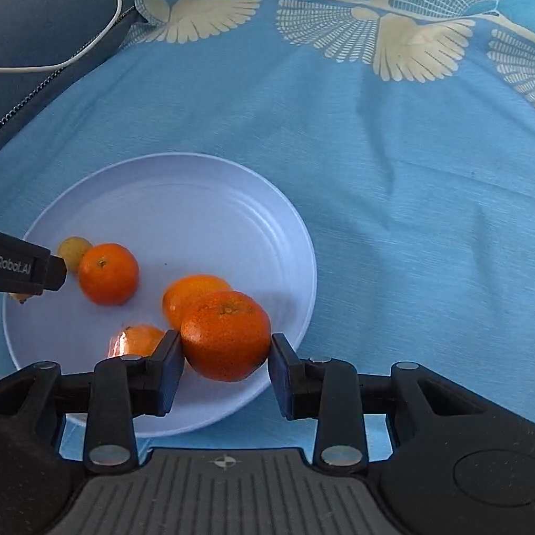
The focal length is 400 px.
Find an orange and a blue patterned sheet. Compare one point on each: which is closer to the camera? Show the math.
Orange: at (226, 332), depth ≈ 12.5 cm
Blue patterned sheet: at (474, 236), depth ≈ 24.7 cm
Comparison: 12.5 < 24.7
Answer: orange
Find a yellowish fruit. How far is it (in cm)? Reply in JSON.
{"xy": [77, 250], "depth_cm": 24.8}
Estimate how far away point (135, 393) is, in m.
0.093
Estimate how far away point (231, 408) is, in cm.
18.2
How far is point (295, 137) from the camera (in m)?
0.318
